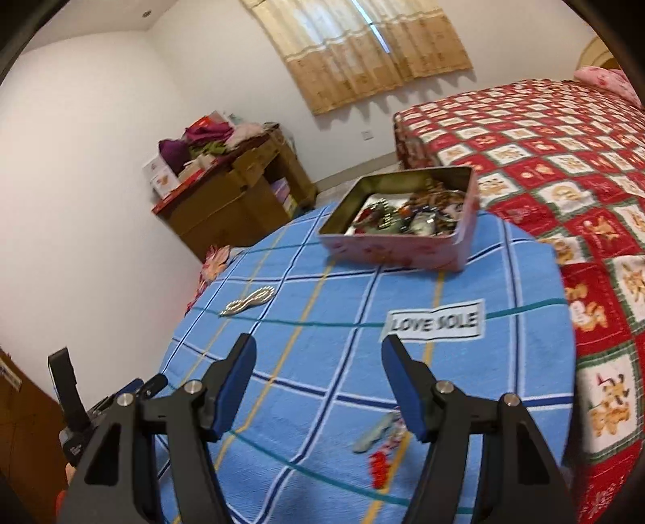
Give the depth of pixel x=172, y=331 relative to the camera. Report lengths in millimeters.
about 1203 millimeters
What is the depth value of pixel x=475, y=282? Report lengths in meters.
about 0.199 meters
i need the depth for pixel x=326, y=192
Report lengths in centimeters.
about 224.6 centimeters
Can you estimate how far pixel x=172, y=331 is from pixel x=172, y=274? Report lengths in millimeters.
about 344 millimeters
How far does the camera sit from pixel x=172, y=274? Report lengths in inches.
about 51.6 inches
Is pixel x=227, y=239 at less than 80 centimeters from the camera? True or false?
false
